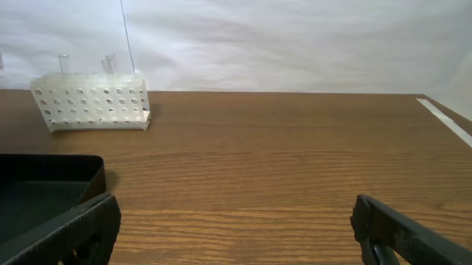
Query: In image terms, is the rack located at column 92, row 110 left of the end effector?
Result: Yes.
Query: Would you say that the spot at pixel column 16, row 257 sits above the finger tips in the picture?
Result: No.
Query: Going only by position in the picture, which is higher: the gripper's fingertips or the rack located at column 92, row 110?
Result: The rack located at column 92, row 110.
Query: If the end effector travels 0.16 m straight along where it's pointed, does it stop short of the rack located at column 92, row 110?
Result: Yes.
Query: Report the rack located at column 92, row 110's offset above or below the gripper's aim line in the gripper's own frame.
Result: Down 0.089 m.
